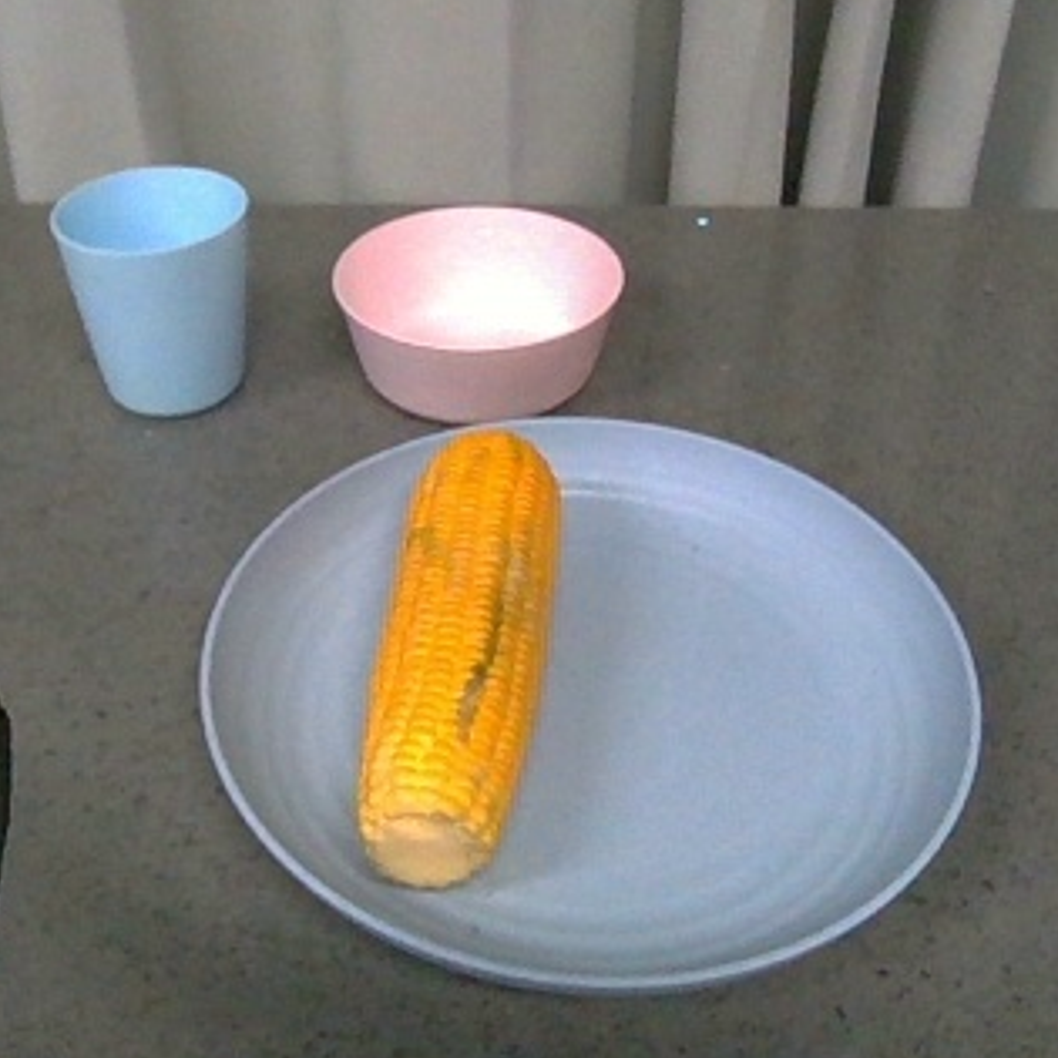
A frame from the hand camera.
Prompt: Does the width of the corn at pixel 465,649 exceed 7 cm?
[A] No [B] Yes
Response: [A]

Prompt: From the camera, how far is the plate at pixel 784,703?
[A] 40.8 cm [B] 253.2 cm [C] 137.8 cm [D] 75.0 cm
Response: [A]

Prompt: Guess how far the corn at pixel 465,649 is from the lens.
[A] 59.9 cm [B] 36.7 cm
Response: [B]

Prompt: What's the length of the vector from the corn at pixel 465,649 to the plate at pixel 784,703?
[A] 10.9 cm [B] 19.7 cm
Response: [A]

